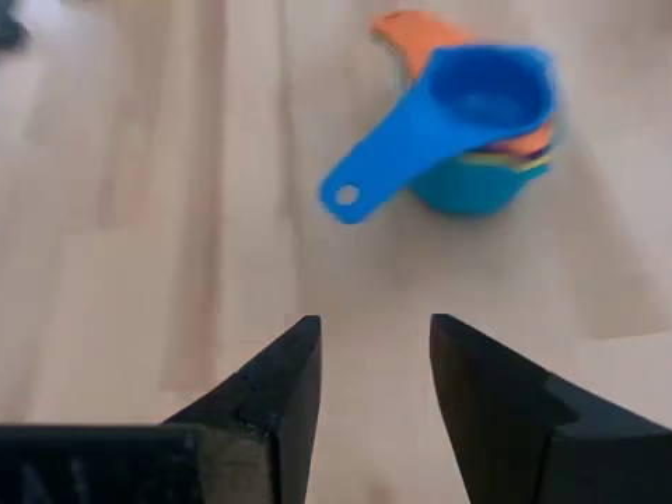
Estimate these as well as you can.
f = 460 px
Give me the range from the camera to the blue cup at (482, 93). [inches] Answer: 9.9
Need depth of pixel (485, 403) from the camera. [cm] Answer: 7.6
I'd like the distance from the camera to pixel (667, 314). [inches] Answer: 9.2
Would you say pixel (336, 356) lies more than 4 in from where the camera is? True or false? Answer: True.
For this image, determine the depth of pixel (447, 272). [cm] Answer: 25.0
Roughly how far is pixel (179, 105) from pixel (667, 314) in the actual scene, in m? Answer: 0.326
